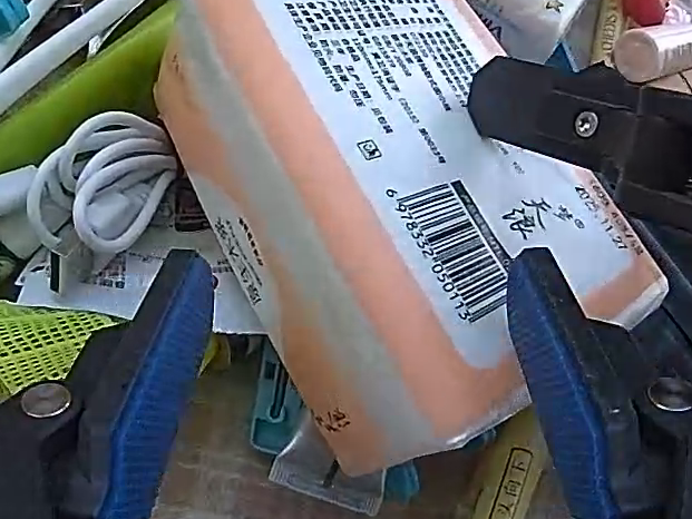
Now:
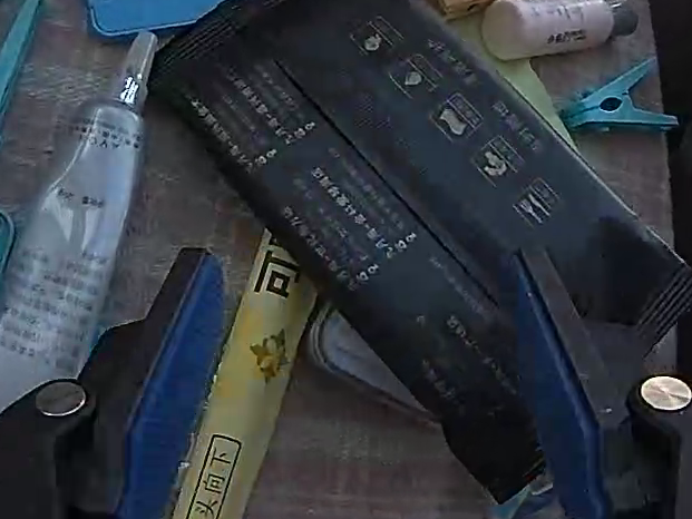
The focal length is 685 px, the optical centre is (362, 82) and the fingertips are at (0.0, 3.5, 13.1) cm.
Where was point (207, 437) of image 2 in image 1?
[507, 449]
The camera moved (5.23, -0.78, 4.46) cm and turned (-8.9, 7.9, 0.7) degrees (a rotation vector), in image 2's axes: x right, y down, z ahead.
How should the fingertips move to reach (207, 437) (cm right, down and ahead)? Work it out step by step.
Same point in image 1: (507, 449)
Lens distortion: too large to triangulate
Estimated depth ≈ 13.9 cm
Right of the camera ≈ -3.5 cm
Down from the camera ≈ 8.1 cm
Offset = (right, down, depth) - fingertips = (-3.5, 8.1, 13.9) - (0.0, 3.5, 13.1) = (-3.5, 4.6, 0.8) cm
Between the fingers? no
